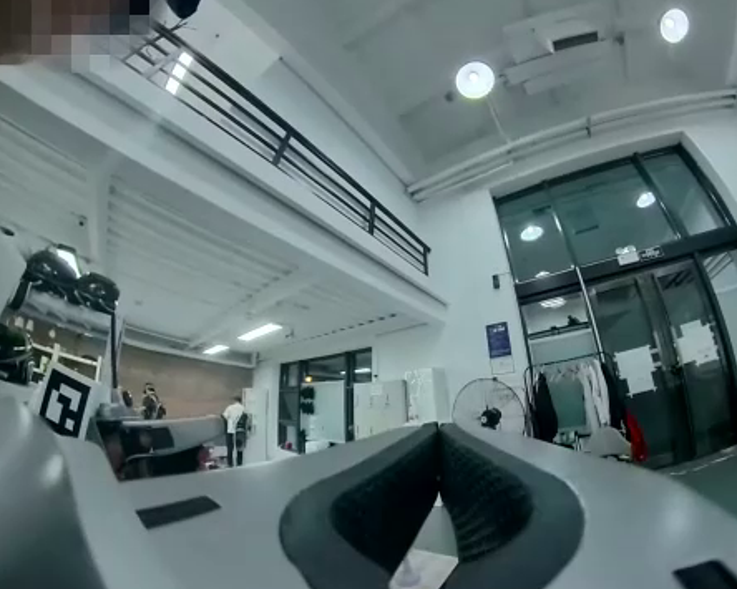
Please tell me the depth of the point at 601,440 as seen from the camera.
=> The scene depth at the point at 601,440 is 152 cm.
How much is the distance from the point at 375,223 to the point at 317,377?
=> In the real scene, the point at 375,223 and the point at 317,377 are separated by 384 cm, point to point.
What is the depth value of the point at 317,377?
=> The camera is separated from the point at 317,377 by 565 cm.
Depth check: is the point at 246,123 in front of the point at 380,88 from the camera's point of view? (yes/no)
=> yes
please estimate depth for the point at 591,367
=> From the viewpoint of this photo, the point at 591,367 is 194 cm away.
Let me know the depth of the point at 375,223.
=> The scene depth at the point at 375,223 is 338 cm.
